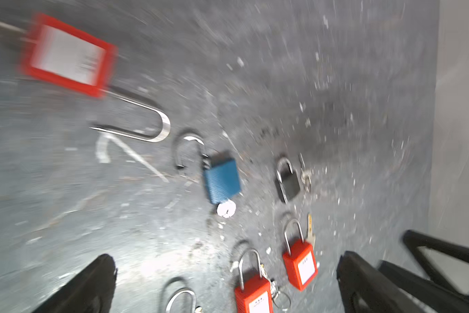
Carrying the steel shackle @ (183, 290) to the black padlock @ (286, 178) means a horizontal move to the right in the frame.
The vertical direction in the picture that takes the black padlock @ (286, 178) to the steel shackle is down.
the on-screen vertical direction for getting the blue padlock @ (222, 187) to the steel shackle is down
